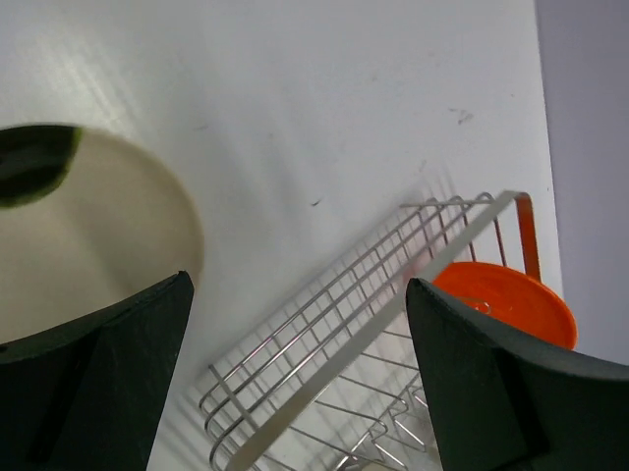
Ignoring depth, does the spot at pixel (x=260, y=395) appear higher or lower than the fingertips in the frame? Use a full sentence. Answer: The spot at pixel (x=260, y=395) is lower in the frame.
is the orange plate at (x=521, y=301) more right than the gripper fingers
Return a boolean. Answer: true
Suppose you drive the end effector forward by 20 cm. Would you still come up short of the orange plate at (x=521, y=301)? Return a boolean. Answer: false
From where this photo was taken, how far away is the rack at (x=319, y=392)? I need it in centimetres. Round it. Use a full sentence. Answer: Seen from the camera, the rack at (x=319, y=392) lies at a depth of 21 cm.
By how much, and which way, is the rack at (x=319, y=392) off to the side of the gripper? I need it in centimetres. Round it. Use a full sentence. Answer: To line the gripper up with the rack at (x=319, y=392), it needs to move 1 cm right.
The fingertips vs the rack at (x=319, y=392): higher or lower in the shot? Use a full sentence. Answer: In the shot, the fingertips appear higher than the rack at (x=319, y=392).
